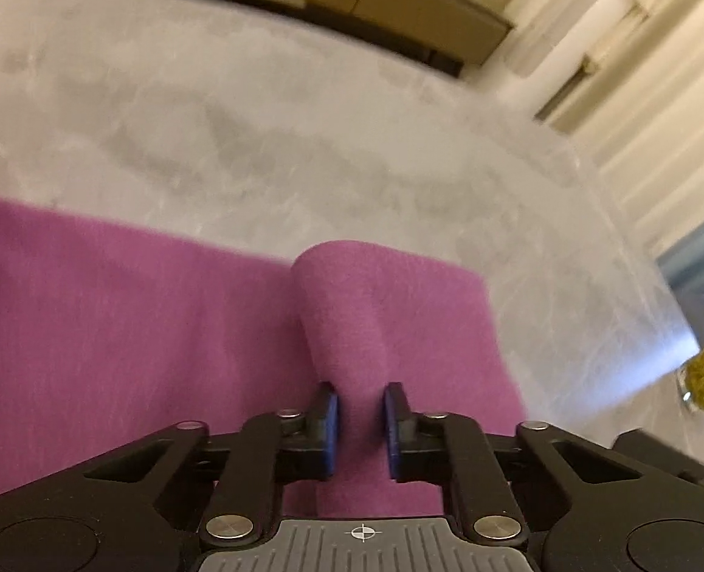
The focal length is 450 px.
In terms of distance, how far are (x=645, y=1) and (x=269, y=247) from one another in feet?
6.347

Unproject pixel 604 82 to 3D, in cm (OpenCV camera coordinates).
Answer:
(108.9, -89.5, 161.4)

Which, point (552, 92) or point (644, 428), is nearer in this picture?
point (644, 428)

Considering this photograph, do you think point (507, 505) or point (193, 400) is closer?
point (507, 505)

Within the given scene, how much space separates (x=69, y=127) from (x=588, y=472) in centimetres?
27.4

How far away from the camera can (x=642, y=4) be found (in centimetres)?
127.2

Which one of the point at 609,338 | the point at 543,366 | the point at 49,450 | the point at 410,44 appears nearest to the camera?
the point at 49,450

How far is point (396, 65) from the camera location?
17.65 inches

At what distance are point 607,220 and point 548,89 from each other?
4.821 ft

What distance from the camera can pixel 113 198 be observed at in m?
0.200

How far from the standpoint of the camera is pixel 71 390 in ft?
0.453

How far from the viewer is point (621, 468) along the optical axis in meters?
0.074

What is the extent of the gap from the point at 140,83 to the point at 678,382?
1.845 ft

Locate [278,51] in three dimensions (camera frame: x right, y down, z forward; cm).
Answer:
(-6.4, -20.2, 35.1)

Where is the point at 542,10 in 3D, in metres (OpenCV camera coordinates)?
(0.733, -1.084, 1.427)

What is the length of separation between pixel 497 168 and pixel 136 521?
43.4 centimetres

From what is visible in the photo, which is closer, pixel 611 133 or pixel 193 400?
pixel 193 400

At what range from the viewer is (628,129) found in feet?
5.123

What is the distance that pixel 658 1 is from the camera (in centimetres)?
128.1

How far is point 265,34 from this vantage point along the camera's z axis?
1.174ft

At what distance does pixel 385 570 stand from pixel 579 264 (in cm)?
41.6

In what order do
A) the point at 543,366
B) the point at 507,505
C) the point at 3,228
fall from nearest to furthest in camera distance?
the point at 507,505
the point at 3,228
the point at 543,366

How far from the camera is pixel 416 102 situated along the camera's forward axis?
1.369ft
